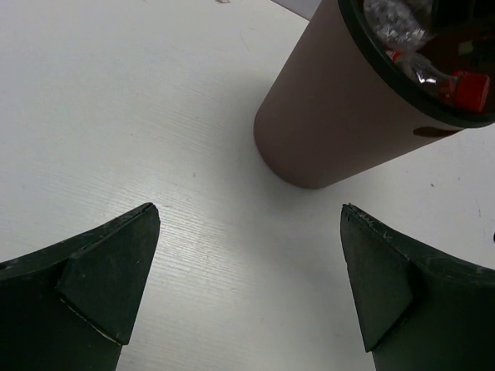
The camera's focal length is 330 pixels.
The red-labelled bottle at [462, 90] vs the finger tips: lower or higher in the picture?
higher
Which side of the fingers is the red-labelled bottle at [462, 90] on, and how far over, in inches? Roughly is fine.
6 in to the right
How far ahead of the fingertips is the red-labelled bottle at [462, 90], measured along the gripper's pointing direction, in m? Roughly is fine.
0.13 m
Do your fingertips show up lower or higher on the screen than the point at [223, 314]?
higher
